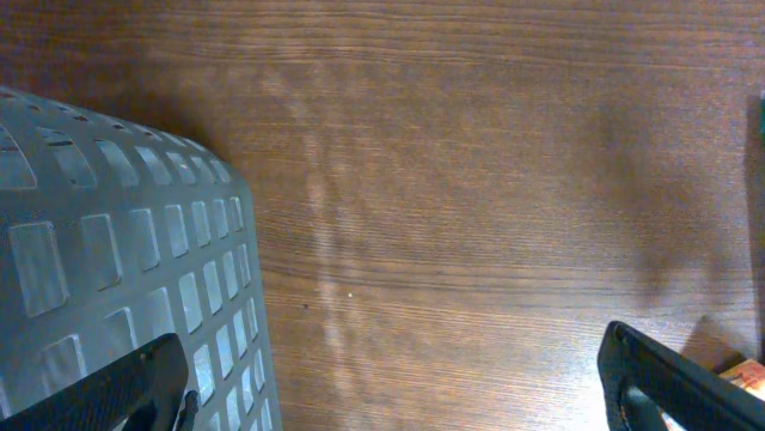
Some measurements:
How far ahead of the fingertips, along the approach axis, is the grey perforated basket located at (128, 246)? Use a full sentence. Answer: Only counting the approach direction, the grey perforated basket located at (128, 246) is forward of the fingertip plane by 5.7 cm.
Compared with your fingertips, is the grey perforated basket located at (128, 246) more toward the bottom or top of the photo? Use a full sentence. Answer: The grey perforated basket located at (128, 246) is closer to the top edge than the fingertips.
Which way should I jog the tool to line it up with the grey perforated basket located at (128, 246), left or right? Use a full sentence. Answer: To line up with the grey perforated basket located at (128, 246), the gripper must shift left.
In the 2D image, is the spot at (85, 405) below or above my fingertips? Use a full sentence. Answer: The spot at (85, 405) appears below the fingertips in the 2D image.
